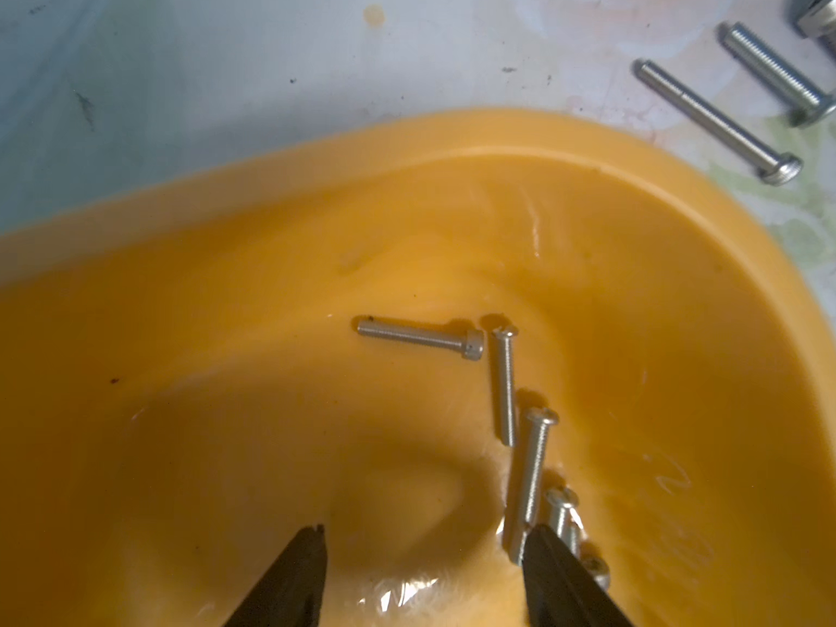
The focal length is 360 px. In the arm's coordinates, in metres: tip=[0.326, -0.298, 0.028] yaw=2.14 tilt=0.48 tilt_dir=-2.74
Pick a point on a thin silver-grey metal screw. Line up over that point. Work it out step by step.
Thin silver-grey metal screw: pixel (778, 166)
Going straight down, the gripper lands at: (420, 509)
Gap right in the picture: about 0.111 m
Gap up in the picture: about 0.095 m
Picture right, in the arm's axes = (cos(yaw), sin(yaw)) = (cos(2.14), sin(2.14)) = (-0.539, 0.842)
Picture up, in the arm's axes = (-sin(yaw), cos(yaw)) = (-0.842, -0.539)
Move = gap right * picture right + gap up * picture up = 0.111 * (-0.539, 0.842) + 0.095 * (-0.842, -0.539) = (-0.140, 0.042) m
Goal = tip + move = (0.326, -0.298) + (-0.140, 0.042) = (0.186, -0.256) m
Distance to move = sqrt((-0.140)^2 + 0.042^2) = 0.146 m
Lined up already (within 0.02 m)? 0.146 >= 0.02, so no
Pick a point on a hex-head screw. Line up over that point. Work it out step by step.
Hex-head screw: pixel (542, 417)
Going straight down, the gripper lands at: (420, 509)
Gap right in the picture: about 0.036 m
Gap up in the picture: about 0.025 m
Picture right, in the arm's axes = (cos(yaw), sin(yaw)) = (cos(2.14), sin(2.14)) = (-0.539, 0.842)
Picture up, in the arm's axes = (-sin(yaw), cos(yaw)) = (-0.842, -0.539)
Move = gap right * picture right + gap up * picture up = 0.036 * (-0.539, 0.842) + 0.025 * (-0.842, -0.539) = (-0.040, 0.017) m
Goal = tip + move = (0.326, -0.298) + (-0.040, 0.017) = (0.286, -0.281) m
Distance to move = sqrt((-0.040)^2 + 0.017^2) = 0.043 m
Lined up already (within 0.02 m)? 0.043 >= 0.02, so no
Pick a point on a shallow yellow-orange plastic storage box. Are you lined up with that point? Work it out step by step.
Shallow yellow-orange plastic storage box: pixel (161, 410)
Going straight down, the gripper lands at: (420, 509)
Gap right in the picture: about -0.071 m
Gap up in the picture: about 0.028 m
Picture right, in the arm's axes = (cos(yaw), sin(yaw)) = (cos(2.14), sin(2.14)) = (-0.539, 0.842)
Picture up, in the arm's axes = (-sin(yaw), cos(yaw)) = (-0.842, -0.539)
Move = gap right * picture right + gap up * picture up = -0.071 * (-0.539, 0.842) + 0.028 * (-0.842, -0.539) = (0.015, -0.075) m
Goal = tip + move = (0.326, -0.298) + (0.015, -0.075) = (0.341, -0.373) m
Distance to move = sqrt(0.015^2 + (-0.075)^2) = 0.076 m
Lined up (within 0.02 m)? 0.076 >= 0.02, so no
